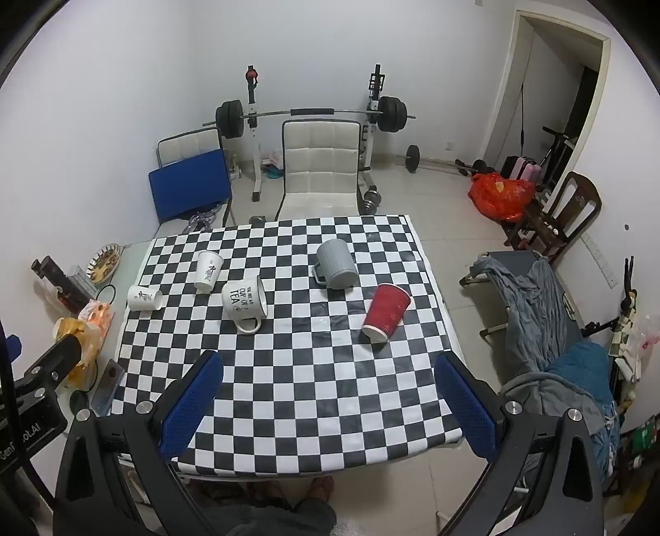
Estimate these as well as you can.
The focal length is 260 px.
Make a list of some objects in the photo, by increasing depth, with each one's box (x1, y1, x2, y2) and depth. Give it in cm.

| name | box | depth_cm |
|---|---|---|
| white mug | [222, 276, 267, 334] | 52.5 |
| white paper cup | [127, 285, 165, 311] | 53.8 |
| red paper cup | [362, 283, 411, 343] | 54.5 |
| gray mug | [312, 239, 359, 289] | 59.8 |
| white paper cup | [194, 250, 224, 294] | 60.9 |
| white chair | [155, 127, 237, 237] | 113.1 |
| blue board | [149, 149, 232, 223] | 118.5 |
| white chair | [276, 119, 361, 220] | 123.9 |
| barbell | [203, 96, 416, 139] | 166.2 |
| red plastic bag | [469, 173, 535, 222] | 184.1 |
| pink suitcase | [510, 157, 541, 183] | 187.8 |

